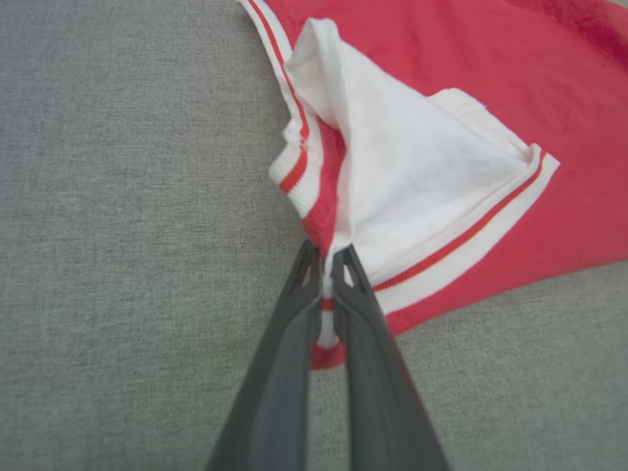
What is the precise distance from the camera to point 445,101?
0.17m

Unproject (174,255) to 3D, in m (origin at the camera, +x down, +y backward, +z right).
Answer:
(0.008, -0.130, -0.057)

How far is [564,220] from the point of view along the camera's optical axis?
16.8 cm

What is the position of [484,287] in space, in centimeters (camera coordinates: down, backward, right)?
(2.3, -14.3, 7.7)

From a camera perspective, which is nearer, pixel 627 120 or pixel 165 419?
pixel 165 419

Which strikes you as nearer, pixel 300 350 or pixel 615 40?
pixel 300 350

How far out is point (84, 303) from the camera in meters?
0.12

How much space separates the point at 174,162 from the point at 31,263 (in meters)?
0.07

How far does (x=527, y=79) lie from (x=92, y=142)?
0.848ft

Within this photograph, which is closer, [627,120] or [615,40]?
[627,120]

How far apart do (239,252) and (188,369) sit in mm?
48

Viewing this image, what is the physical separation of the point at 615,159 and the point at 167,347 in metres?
0.27

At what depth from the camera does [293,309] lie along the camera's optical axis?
7.6cm

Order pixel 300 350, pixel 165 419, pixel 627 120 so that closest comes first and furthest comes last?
pixel 300 350, pixel 165 419, pixel 627 120

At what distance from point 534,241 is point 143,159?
7.57 inches

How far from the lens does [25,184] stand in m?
0.13

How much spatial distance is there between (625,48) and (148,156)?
1.162 feet

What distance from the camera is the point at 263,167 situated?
0.15m

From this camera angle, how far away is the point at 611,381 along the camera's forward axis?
0.471ft

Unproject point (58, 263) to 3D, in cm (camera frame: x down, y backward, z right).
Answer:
(1.1, -12.3, -9.9)

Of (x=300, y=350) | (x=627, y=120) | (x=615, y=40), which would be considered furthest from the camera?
(x=615, y=40)

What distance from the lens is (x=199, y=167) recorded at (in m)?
0.14

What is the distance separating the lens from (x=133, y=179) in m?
0.14
